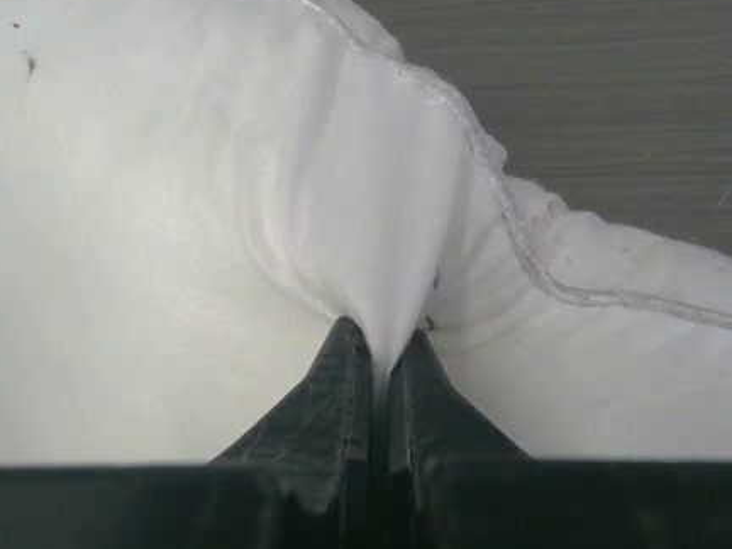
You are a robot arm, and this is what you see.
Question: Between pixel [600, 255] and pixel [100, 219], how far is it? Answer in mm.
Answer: 124

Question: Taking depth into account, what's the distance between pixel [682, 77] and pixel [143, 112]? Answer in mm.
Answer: 409

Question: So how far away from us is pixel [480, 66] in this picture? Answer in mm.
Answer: 525

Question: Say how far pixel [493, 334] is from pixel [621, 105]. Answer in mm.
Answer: 386

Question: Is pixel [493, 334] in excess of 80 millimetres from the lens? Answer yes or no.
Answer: yes

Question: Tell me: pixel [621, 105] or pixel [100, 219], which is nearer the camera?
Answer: pixel [100, 219]

